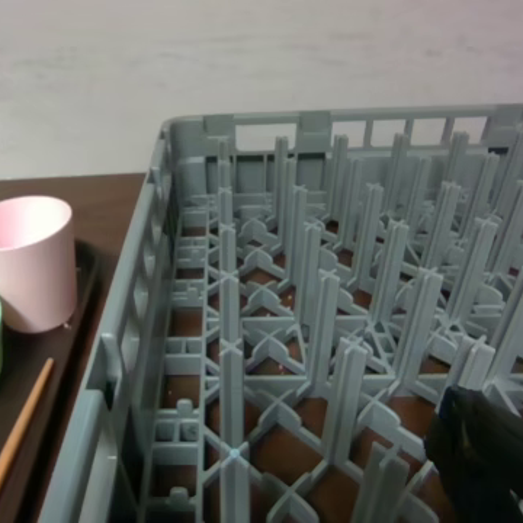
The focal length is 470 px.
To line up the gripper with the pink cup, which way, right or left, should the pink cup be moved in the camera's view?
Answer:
right
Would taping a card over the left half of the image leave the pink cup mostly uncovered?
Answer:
no
